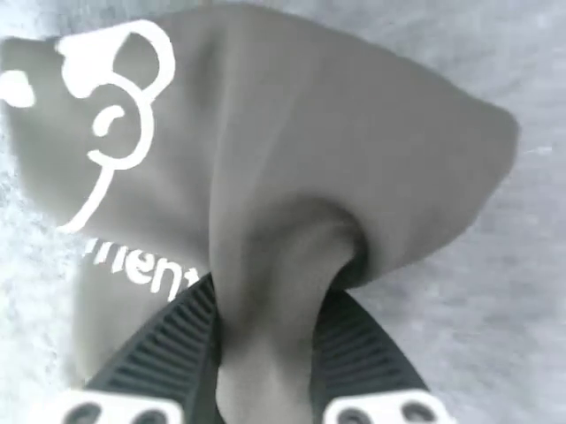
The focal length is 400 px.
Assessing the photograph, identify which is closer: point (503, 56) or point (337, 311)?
point (337, 311)

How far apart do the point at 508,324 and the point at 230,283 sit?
13.4cm

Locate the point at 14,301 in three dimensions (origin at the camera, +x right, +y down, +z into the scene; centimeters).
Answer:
(-13.2, 4.3, 19.1)

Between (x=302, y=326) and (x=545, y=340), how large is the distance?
5.32 inches

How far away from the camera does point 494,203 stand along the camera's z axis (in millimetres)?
159

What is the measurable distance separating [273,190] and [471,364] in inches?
5.48

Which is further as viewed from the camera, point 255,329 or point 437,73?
point 437,73

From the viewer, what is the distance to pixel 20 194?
0.555 feet

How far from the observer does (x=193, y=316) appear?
0.103m

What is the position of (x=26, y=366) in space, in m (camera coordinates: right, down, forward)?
(-0.136, 0.079, 0.204)

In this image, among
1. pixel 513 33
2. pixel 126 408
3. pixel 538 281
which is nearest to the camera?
pixel 126 408

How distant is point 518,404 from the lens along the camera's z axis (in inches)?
7.63

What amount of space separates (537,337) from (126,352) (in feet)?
0.575

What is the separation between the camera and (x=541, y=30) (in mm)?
134

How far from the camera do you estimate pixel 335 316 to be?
107 millimetres

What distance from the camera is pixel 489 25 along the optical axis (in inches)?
5.33

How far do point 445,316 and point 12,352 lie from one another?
0.213m

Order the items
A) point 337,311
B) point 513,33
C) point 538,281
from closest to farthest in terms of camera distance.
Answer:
point 337,311 → point 513,33 → point 538,281

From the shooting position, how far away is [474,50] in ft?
0.455

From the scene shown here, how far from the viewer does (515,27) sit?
0.135 m

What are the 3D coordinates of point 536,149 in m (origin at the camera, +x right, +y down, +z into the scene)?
(0.091, -0.023, 0.149)

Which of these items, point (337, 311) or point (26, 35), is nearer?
point (337, 311)
